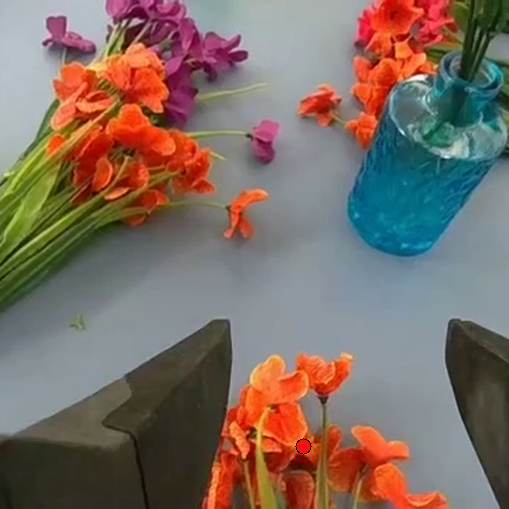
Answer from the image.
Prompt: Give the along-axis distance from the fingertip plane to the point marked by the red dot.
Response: Along where the gripper points, the separation between its tips and the point marked by the red dot is 2.4 inches.

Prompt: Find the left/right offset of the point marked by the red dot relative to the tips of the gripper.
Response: Seen from the wrist camera, the point marked by the red dot is offset from the fingertips by 0.3 inches left.

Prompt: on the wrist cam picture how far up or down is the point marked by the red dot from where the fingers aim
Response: Viewed through the wrist-mounted camera, the point marked by the red dot is displaced vertically from the gripper's boresight by 3.5 inches down.

